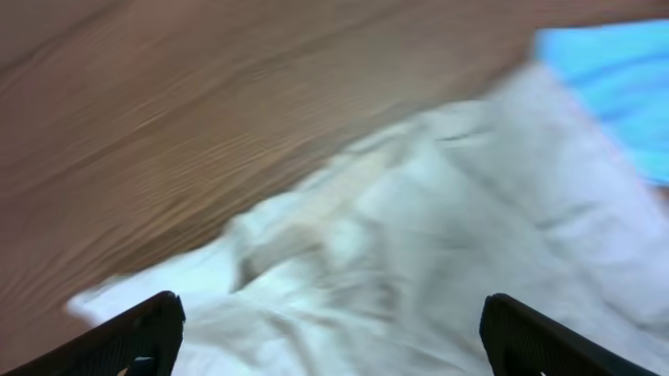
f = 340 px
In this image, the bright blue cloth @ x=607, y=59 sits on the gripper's right.
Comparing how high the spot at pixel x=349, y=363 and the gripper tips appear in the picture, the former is lower.
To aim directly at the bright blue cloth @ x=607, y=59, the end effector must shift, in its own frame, up.
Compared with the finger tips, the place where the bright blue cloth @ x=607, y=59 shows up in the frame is higher.
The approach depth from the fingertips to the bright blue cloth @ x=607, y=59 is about 0.21 metres.
